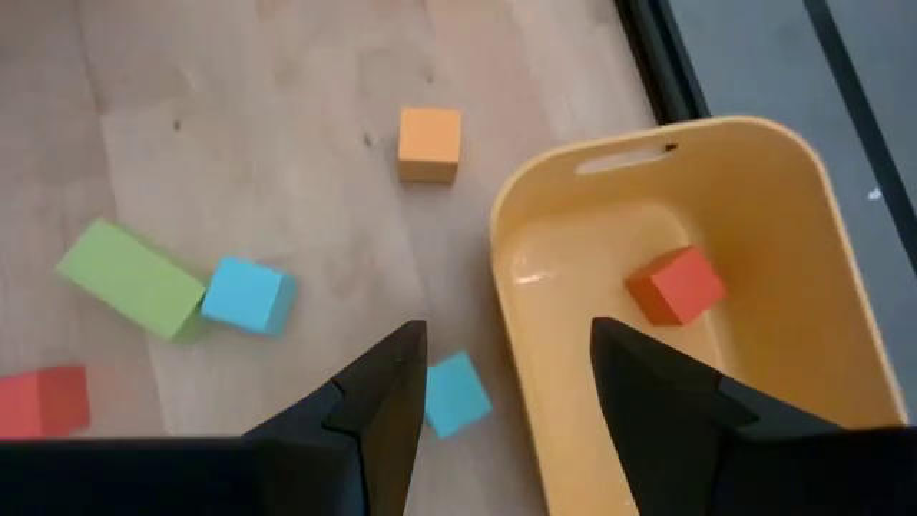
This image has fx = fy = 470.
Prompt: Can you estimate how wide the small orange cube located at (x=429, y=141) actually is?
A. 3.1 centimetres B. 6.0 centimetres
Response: A

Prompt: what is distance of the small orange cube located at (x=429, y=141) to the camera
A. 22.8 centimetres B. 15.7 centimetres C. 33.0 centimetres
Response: A

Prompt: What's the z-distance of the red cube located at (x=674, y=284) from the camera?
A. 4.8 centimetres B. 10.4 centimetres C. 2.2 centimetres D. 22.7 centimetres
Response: D

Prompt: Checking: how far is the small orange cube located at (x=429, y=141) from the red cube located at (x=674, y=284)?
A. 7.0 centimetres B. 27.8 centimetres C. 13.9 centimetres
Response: C

